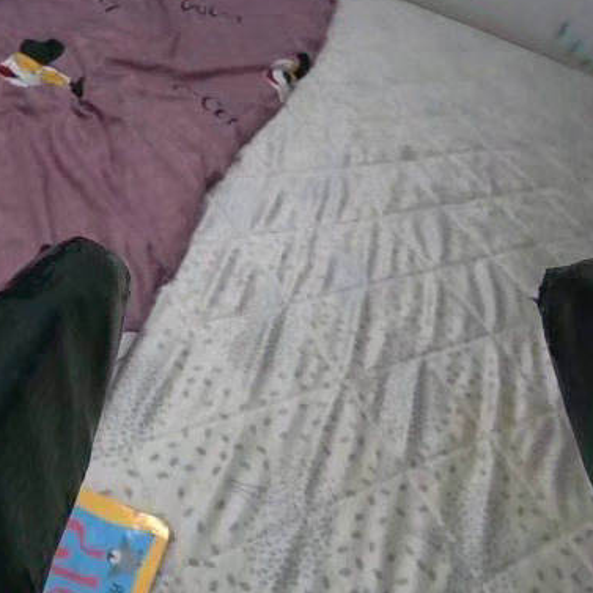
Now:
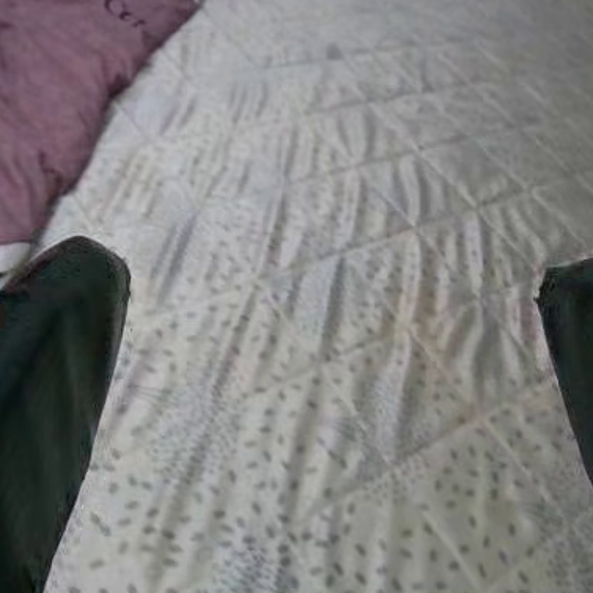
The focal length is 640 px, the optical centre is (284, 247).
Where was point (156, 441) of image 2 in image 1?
[253, 539]
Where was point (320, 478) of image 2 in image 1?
[410, 591]
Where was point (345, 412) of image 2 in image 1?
[432, 522]
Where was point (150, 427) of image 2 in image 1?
[246, 524]
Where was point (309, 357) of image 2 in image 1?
[395, 462]
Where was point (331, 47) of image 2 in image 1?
[405, 149]
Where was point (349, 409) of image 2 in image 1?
[436, 519]
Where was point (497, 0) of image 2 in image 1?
[559, 107]
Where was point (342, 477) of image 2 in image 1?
[431, 590]
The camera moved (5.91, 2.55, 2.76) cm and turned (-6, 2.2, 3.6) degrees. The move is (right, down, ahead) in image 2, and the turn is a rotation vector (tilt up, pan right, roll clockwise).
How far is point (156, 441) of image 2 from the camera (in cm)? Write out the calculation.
Match in image 1: (253, 539)
Lens distortion: small
Corrected for the turn = (253, 539) rotated by (6, -2.2, -3.6) degrees = (246, 464)
Parallax in x = 246 - 156 = 90 px
Pixels from centre = 246 - 284 = -38 px
Depth = (focal length * move right - pixels from centre * move ahead) / parallax = (640 * 5.91 - (-38) * 2.76) / 90 = (3782.4 - (-104.88)) / 90 = 3887.28 / 90 = 43.2 cm
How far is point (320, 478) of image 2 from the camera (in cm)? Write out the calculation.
Match in image 1: (410, 591)
Lens distortion: small
Corrected for the turn = (410, 591) rotated by (6, -2.2, -3.6) degrees = (397, 500)
Parallax in x = 397 - 320 = 77 px
Pixels from centre = 397 - 284 = 113 px
Depth = (focal length * move right - pixels from centre * move ahead) / parallax = (640 * 5.91 - 113 * 2.76) / 77 = (3782.4 - 311.88) / 77 = 3470.52 / 77 = 45.1 cm
